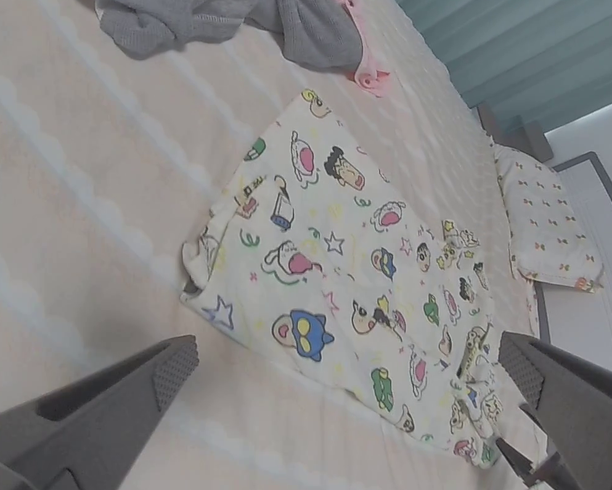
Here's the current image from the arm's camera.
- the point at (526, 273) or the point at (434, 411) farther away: the point at (526, 273)
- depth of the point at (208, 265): 9in
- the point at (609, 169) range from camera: 42in
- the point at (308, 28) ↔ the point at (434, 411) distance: 21in
